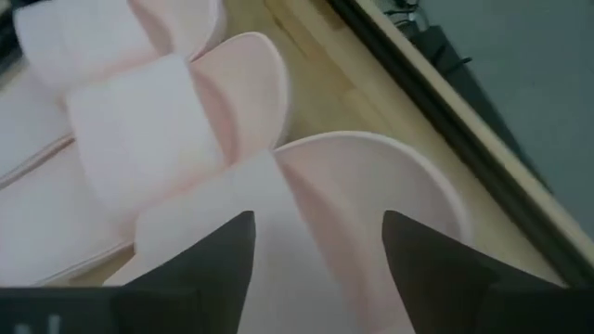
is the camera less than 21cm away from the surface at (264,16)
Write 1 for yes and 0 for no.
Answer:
0
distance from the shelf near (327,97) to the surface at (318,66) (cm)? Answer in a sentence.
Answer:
As the crow flies, the shelf near (327,97) to the surface at (318,66) is 4.5cm.
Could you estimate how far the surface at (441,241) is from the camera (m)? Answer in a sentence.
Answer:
From the lens, the surface at (441,241) is about 0.080m away.
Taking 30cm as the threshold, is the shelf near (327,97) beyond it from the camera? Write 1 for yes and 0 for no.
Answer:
1
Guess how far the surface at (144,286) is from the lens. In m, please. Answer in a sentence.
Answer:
From the viewpoint of this photo, the surface at (144,286) is 0.057m away.
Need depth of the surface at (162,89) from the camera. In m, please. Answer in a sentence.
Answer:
The estimated depth of the surface at (162,89) from the camera is 0.211m.
